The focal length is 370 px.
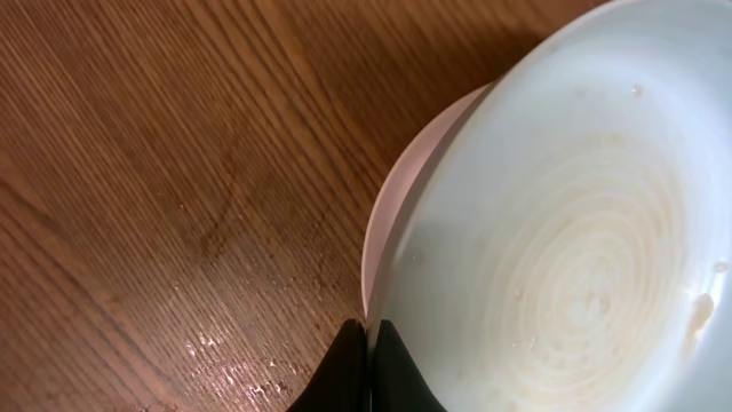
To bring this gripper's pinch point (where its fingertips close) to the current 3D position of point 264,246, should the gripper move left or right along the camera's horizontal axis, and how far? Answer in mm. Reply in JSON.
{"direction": "left", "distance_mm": 54}

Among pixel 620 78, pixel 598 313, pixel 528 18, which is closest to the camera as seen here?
pixel 620 78

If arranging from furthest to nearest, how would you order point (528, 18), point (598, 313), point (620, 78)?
point (528, 18) > point (598, 313) > point (620, 78)

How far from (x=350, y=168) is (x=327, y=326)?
86 millimetres

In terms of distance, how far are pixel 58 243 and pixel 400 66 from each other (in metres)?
0.206

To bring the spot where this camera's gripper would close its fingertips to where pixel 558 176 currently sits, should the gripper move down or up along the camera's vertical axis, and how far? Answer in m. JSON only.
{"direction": "up", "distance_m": 0.041}

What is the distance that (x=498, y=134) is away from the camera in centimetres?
8.7

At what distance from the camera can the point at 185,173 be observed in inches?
7.71

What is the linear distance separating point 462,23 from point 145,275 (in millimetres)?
214

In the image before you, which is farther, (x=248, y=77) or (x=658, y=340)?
(x=248, y=77)

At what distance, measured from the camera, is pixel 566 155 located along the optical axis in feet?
0.302

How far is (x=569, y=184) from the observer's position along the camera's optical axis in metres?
0.095

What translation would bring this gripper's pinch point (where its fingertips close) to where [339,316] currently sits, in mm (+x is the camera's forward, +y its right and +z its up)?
(106, -15, -25)

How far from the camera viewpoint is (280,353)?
0.665ft

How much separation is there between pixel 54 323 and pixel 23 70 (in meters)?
0.135

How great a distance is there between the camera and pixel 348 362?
0.070 metres

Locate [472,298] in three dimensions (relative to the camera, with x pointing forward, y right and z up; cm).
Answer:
(10.6, 3.0, -2.6)

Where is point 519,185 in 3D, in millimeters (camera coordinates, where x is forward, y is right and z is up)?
(93, 38, 5)

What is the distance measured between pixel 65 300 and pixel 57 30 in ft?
0.469

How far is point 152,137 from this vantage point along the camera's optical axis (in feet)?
0.638

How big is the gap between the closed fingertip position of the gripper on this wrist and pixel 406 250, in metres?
0.025

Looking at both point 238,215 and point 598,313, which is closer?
point 598,313

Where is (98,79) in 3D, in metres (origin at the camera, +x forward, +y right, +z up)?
(0.192, -0.141, 0.067)

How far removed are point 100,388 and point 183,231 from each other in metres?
0.101

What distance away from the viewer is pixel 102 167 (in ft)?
0.642

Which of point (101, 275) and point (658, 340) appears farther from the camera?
point (101, 275)

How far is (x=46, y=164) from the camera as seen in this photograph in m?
0.195
